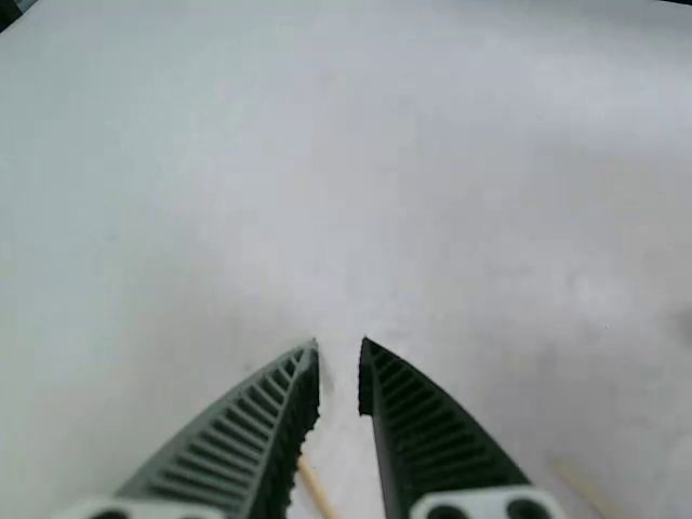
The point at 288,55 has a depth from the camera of 34.5 cm.
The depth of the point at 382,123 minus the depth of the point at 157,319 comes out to 5.9 cm.
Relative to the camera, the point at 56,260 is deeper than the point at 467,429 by 17.4 cm.
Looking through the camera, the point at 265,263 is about 25.4 cm away.
